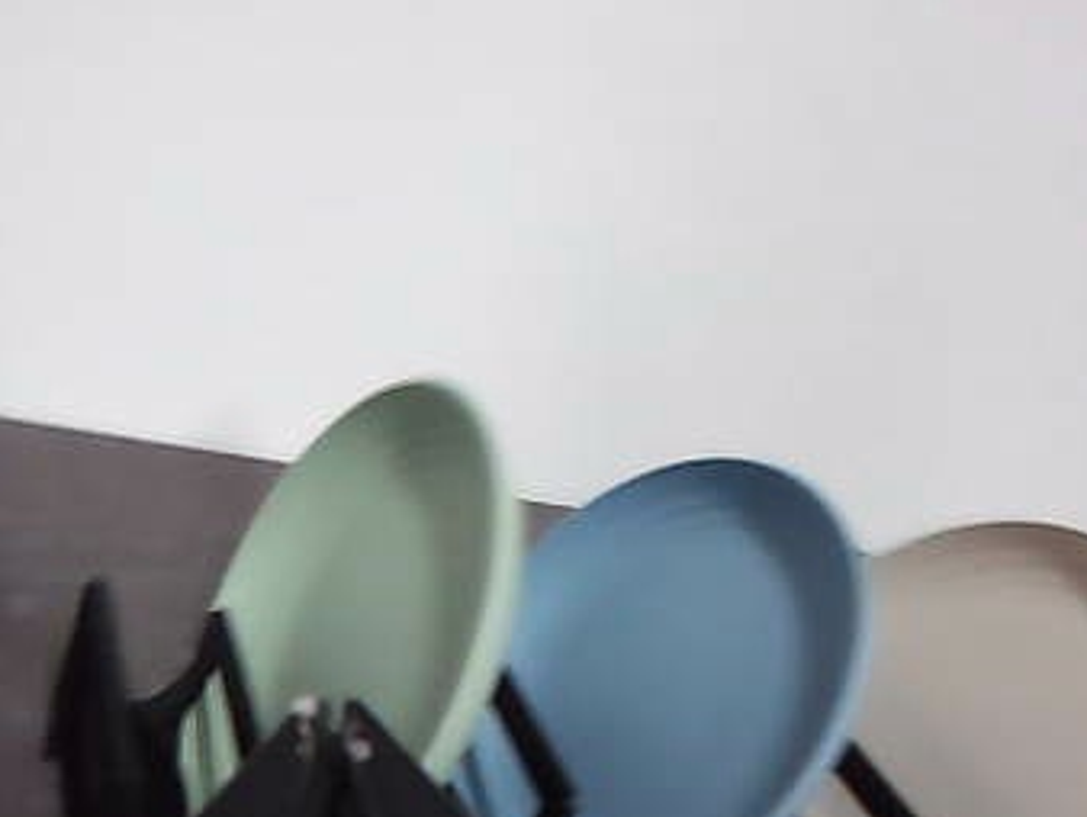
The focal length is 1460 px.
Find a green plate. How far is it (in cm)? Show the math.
Location: (374, 574)
Opposite edges: (341, 698), (424, 384)
Size in pixels = √((424 − 341)² + (698 − 384)²) = 325 px
True size ≈ 11.6 cm
Depth = focal length × true size ÷ size in pixels = 1460 × 11.6 ÷ 325 = 52.1 cm
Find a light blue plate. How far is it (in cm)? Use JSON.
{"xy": [696, 615], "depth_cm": 59.3}
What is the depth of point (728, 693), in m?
0.560
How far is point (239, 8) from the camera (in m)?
0.784
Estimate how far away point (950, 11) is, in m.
0.858
